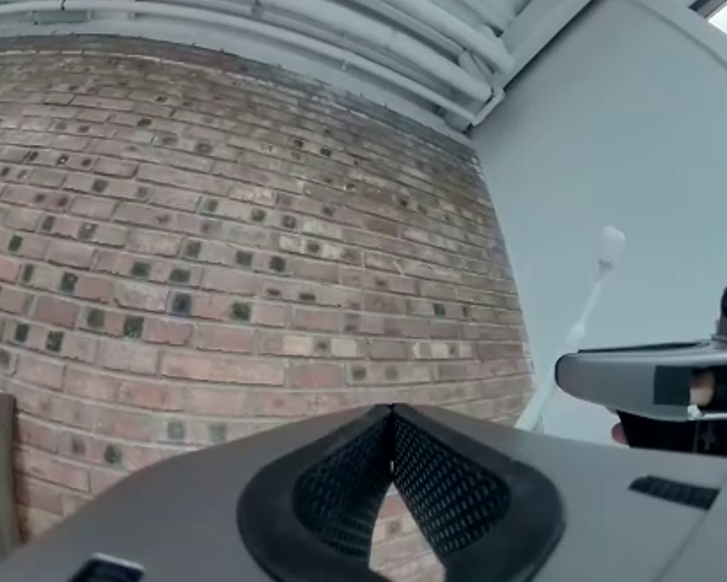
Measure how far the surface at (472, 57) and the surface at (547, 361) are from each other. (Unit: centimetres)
Close to 139.4 cm.
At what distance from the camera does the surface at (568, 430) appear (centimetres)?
The depth is 67.6 cm.
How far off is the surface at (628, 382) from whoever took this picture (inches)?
Somewhere near 3.5 in.
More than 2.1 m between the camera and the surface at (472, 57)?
No
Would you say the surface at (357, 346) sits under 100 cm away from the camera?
Yes
